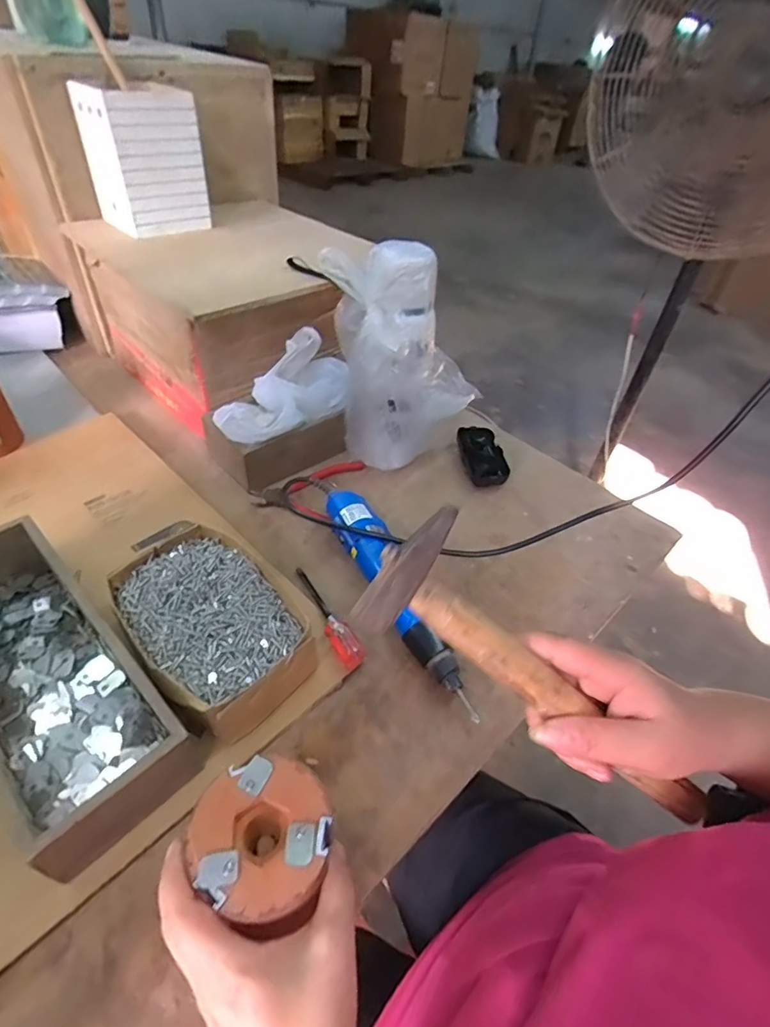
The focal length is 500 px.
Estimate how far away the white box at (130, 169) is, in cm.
63.6
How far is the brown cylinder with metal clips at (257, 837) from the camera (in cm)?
29.3
